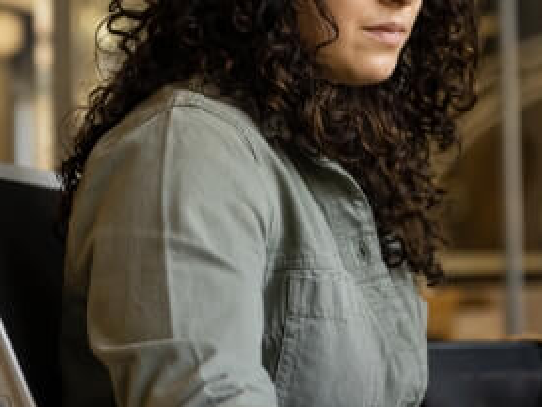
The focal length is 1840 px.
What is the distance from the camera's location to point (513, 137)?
5.02 meters

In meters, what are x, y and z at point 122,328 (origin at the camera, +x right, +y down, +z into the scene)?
(-0.10, 0.09, 1.27)

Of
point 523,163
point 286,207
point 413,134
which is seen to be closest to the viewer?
point 286,207

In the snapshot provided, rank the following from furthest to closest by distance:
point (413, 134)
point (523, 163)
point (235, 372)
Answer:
point (523, 163), point (413, 134), point (235, 372)

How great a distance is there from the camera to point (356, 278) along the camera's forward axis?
5.04ft

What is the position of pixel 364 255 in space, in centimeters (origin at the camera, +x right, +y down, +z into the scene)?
(8, 4, 156)

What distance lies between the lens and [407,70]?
1.81 meters

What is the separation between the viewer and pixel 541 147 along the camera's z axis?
5.00m

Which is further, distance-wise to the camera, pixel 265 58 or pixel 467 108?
pixel 467 108

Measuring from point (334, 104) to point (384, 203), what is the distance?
0.11m

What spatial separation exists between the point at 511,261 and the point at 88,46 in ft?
4.63

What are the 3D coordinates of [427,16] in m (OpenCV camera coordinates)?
(0.16, -0.19, 1.83)

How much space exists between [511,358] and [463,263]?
2.94m

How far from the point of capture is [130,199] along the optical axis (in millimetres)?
1334

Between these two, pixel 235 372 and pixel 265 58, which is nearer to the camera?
pixel 235 372

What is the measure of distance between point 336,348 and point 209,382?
0.25 metres

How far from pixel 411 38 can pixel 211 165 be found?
1.71ft

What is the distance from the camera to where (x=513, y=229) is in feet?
16.5

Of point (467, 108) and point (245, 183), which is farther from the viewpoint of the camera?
point (467, 108)

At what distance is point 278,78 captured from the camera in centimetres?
152

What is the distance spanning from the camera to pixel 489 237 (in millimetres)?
5045

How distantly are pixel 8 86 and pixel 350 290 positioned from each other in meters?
4.50

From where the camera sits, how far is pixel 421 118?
1.82 m
